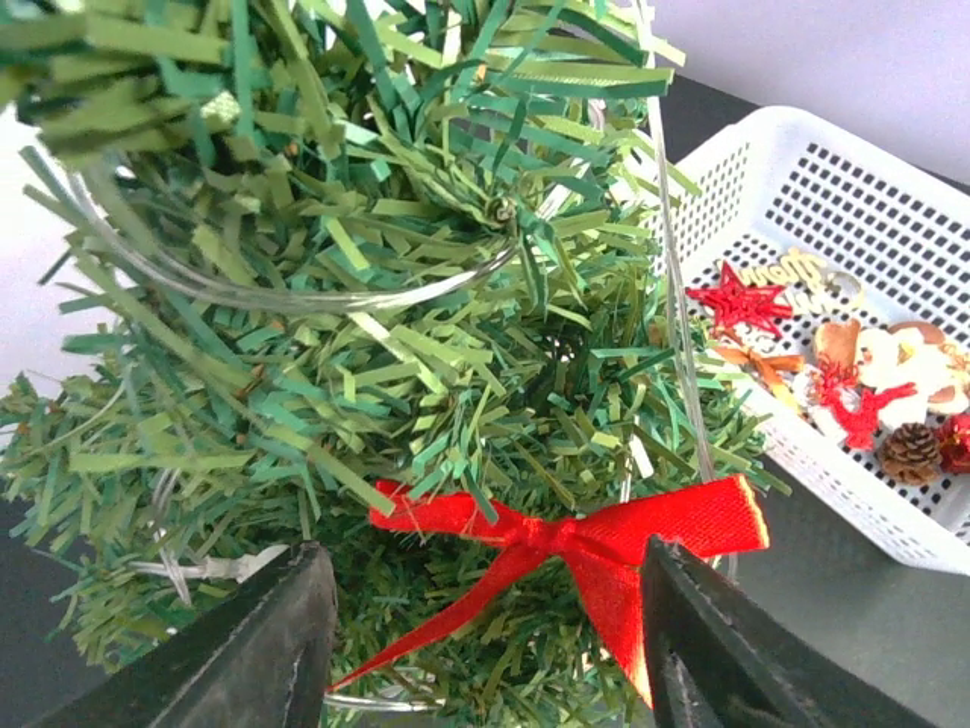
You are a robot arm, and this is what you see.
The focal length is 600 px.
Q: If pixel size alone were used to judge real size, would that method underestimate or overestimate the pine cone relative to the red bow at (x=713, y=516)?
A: Underestimate.
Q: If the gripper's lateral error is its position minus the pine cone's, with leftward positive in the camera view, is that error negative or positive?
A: Positive.
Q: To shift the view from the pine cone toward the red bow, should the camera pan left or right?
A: Left.
